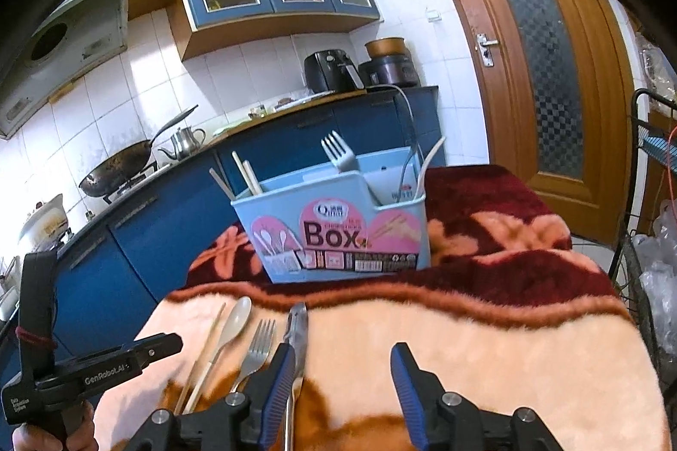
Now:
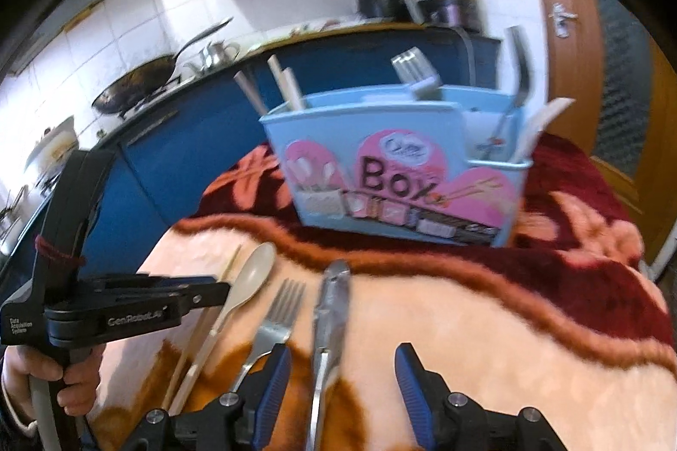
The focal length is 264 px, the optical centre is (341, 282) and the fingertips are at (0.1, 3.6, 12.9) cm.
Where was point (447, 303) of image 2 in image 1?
[380, 315]
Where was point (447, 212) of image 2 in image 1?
[371, 250]
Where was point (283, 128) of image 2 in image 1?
[248, 208]
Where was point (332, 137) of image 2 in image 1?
[282, 211]
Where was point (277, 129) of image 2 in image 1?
[244, 210]
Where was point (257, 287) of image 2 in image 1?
[240, 329]
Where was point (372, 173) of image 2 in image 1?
[313, 233]
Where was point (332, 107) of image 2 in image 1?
[279, 189]
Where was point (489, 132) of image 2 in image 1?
[398, 182]
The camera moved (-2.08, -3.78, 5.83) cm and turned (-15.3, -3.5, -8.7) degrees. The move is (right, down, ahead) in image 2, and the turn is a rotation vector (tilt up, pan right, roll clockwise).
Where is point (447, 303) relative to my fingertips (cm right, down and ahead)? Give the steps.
Same point in image 1: (380, 315)
Lens distortion: small
Without the rotation = (380, 315) rotated by (15.3, 3.5, 8.7) degrees = (397, 251)
Disparity in y = 251 - 303 = -52 px
Pixels from centre = 251 - 282 = -31 px
Depth = (focal length × move down - pixels from centre × move ahead) / disparity = (264 × (-3.78) - (-31) × 5.83) / (-52) = (-997.92 - (-180.73)) / (-52) = -817.19 / (-52) = 15.7 cm
Right of the camera ≈ 6.7 cm
Down from the camera ≈ 1.3 cm
Offset = (right, down, depth) - fingertips = (6.7, 1.3, 15.7) - (0.1, 3.6, 12.9) = (6.6, -2.3, 2.8) cm
Between the fingers? no
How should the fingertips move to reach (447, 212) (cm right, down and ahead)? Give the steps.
Same point in image 1: (371, 250)
Lens distortion: too large to triangulate
Estimated depth ≈ 17.0 cm
Right of the camera ≈ 7.4 cm
Down from the camera ≈ -4.9 cm
Offset = (right, down, depth) - fingertips = (7.4, -4.9, 17.0) - (0.1, 3.6, 12.9) = (7.3, -8.5, 4.1) cm
Between the fingers? no
